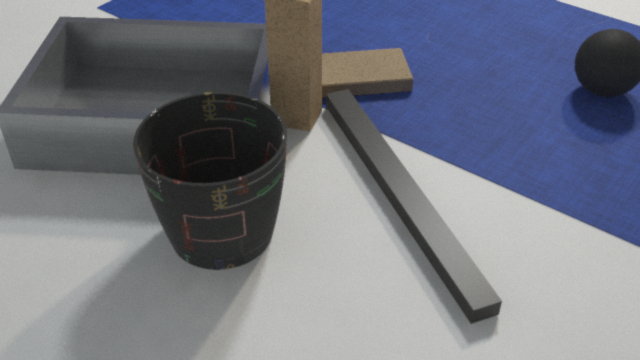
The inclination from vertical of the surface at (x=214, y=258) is 12°.
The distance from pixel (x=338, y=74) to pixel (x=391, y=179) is 107 mm.
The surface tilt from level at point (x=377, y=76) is 2°.
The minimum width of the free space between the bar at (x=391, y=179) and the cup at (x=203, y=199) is 61 mm.
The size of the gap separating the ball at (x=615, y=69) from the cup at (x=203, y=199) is 213 mm.
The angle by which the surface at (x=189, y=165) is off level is 80°.
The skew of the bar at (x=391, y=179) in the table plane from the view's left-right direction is 69°.
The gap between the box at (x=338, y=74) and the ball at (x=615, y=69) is 102 mm.
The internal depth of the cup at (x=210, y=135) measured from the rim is 61 mm.
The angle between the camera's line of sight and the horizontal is 41°.
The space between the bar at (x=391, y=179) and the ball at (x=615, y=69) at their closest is 138 mm.
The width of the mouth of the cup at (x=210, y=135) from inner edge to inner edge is 68 mm.
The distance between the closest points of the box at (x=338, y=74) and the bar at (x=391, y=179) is 6 mm.
